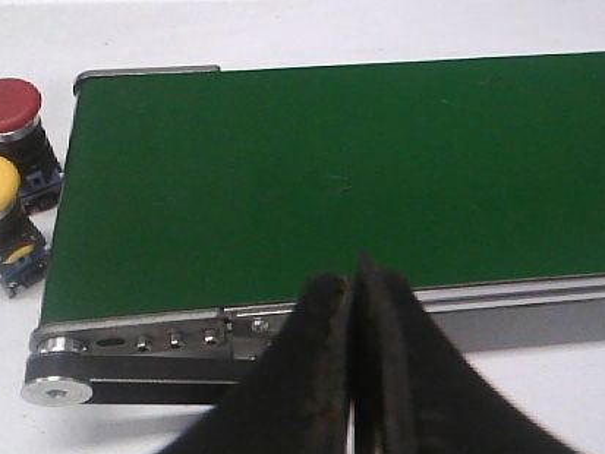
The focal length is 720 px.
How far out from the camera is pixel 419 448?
0.071 m

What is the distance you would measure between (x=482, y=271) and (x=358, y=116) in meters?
0.111

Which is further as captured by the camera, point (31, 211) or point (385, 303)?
point (31, 211)

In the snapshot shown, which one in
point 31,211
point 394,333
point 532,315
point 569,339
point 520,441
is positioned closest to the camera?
point 520,441

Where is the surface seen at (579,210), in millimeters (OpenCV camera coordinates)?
(137, -8, 350)

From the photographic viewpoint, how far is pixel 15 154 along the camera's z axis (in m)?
0.397

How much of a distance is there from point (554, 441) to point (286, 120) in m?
0.325

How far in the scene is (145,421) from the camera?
368 mm

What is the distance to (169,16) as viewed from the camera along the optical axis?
535 mm

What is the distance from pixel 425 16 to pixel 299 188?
0.813 feet

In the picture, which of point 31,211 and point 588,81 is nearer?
point 588,81

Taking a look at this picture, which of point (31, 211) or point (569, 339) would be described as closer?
point (569, 339)

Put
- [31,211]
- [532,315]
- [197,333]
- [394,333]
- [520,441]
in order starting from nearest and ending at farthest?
[520,441] < [394,333] < [197,333] < [532,315] < [31,211]

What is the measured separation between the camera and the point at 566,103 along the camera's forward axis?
0.391 meters

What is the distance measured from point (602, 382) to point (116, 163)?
273mm

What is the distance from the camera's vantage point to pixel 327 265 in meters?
0.335

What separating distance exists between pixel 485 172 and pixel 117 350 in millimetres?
195

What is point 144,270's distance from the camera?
0.334m

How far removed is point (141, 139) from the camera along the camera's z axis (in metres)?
0.379

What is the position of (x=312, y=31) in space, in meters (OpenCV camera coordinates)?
(0.007, -0.146, 0.528)

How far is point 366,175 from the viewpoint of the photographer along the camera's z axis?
364 mm

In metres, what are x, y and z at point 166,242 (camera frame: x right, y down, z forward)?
(-0.063, 0.007, 0.343)

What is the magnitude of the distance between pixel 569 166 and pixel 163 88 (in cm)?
22.3
